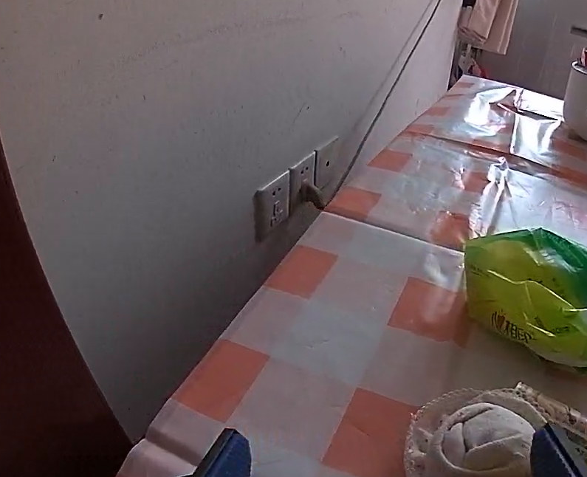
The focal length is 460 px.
Please verify whether the lens is less than 10 cm from the spot at (34, 402).
No

How far does the camera sit from the spot at (402, 74) (cm)?
103.5

How do the spot at (283, 274) and the spot at (281, 430) compare, which is closer to the camera?
spot at (281, 430)

Could you estimate how far the spot at (526, 450) is from the camera (cm)?
16.6

